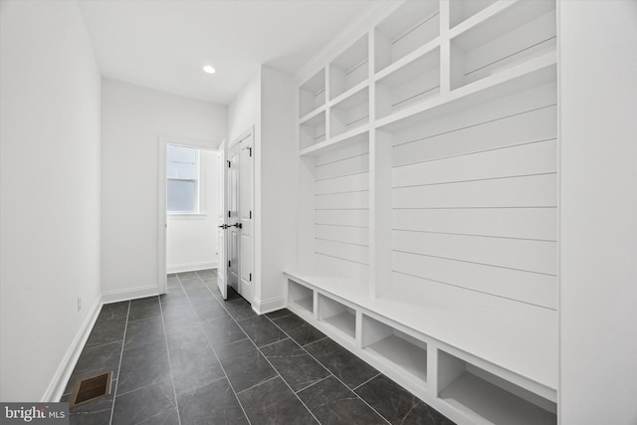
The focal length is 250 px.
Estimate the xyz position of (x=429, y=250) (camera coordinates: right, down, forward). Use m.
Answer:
(0.86, 0.29, 1.95)

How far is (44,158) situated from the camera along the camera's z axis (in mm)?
1511

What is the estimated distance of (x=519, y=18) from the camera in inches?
56.1

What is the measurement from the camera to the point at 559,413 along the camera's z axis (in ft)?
3.10

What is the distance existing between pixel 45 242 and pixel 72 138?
99 cm

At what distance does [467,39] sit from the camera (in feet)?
5.22

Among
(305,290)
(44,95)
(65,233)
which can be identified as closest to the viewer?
(44,95)

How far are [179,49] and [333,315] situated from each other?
3.21 meters

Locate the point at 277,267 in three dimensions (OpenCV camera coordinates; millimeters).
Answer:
(-485, 643, 2965)

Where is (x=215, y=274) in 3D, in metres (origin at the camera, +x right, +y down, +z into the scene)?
(-1.93, 1.16, 4.73)

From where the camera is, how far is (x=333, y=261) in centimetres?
286

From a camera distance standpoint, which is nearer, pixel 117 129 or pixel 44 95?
pixel 44 95

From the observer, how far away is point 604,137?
87 cm

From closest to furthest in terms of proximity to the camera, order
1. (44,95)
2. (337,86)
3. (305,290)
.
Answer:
1. (44,95)
2. (337,86)
3. (305,290)

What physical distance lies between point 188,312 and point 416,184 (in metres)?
2.84

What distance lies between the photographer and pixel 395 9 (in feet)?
6.21

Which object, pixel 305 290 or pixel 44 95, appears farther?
pixel 305 290

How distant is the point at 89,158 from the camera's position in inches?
102

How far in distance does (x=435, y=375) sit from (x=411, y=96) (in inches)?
77.8

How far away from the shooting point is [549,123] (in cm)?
138

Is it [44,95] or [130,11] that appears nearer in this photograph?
[44,95]

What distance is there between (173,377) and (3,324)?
1034 mm

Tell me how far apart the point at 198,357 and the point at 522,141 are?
2748 mm
